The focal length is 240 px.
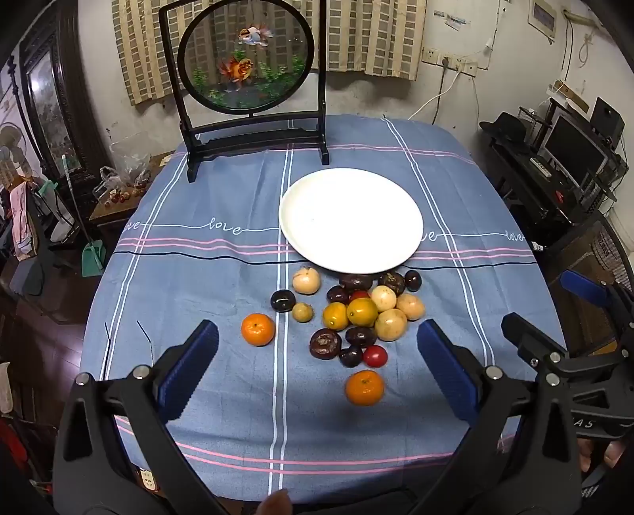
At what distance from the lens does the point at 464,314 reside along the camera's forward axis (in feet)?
1.077

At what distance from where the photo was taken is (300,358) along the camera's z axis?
302 mm

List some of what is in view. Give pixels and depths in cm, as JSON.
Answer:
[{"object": "fruits", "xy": [352, 316], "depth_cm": 29.1}, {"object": "white plate", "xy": [351, 220], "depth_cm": 44.4}, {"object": "small red tomato", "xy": [375, 355], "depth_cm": 28.4}, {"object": "worktop", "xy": [206, 285], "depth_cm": 36.3}]

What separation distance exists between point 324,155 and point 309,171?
0.056m

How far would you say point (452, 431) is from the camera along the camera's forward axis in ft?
0.722

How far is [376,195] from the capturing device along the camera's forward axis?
48.0 centimetres

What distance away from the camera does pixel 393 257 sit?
15.13 inches

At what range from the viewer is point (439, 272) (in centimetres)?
37.6

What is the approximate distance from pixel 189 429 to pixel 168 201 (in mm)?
472

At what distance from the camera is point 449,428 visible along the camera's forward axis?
224 millimetres

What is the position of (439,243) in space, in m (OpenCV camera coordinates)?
(0.229, -0.013, 0.412)

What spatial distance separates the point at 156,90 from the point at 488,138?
1.889 m

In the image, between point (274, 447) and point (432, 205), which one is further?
point (432, 205)

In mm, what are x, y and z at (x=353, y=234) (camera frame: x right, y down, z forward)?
(64, -29, 424)

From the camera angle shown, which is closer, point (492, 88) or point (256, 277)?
point (256, 277)

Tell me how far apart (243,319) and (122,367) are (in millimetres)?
241

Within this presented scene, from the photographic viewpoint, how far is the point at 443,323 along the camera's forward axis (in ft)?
1.053
